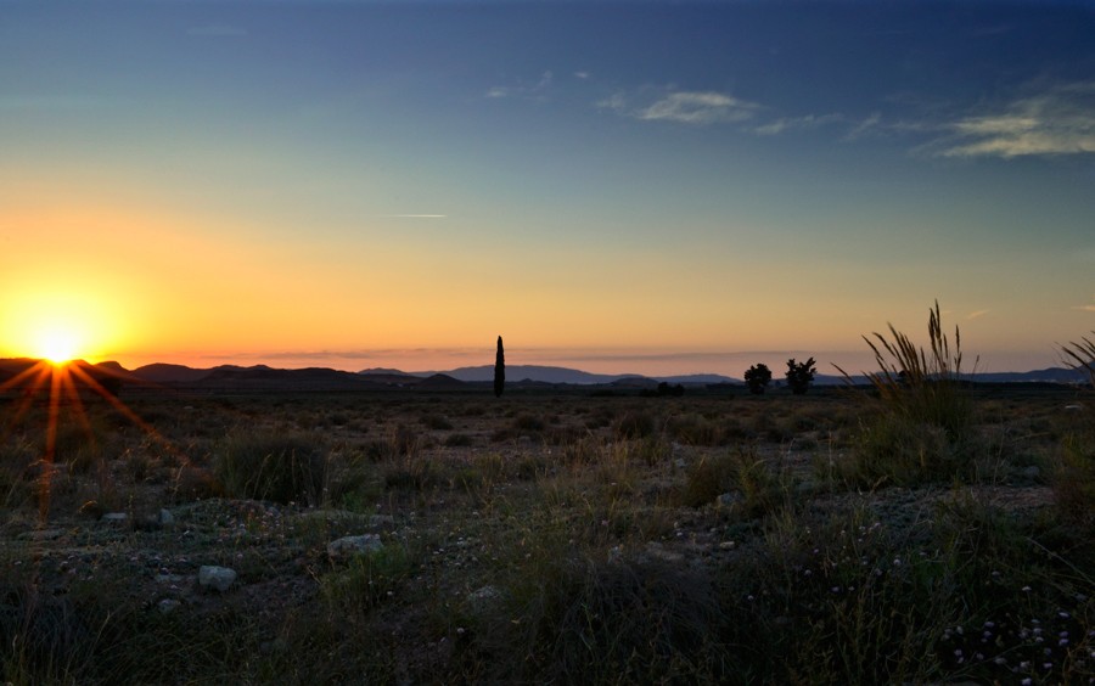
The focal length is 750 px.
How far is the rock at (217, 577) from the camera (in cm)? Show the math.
Endpoints: (196, 575), (236, 580)
Real span ~ 29.1 cm
Span in the image = sqrt((236 - 196)**2 + (580 - 575)**2) = 40 px
Distance = focal length * real span / span in the image = 750 * 29.1 / 40 = 545.6 cm
